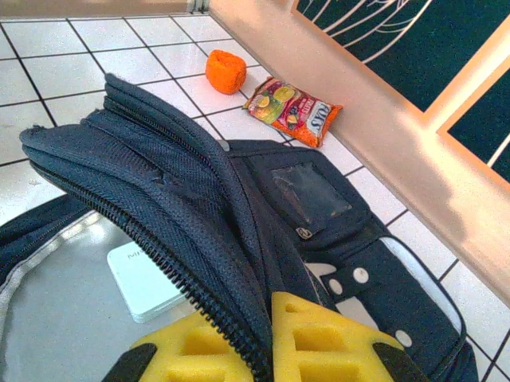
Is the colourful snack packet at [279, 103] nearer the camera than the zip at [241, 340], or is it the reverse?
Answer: The zip.
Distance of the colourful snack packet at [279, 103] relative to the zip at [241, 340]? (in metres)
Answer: That's roughly 0.493 metres.
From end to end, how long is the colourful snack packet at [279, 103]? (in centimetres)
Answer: It's about 14.0 centimetres long.
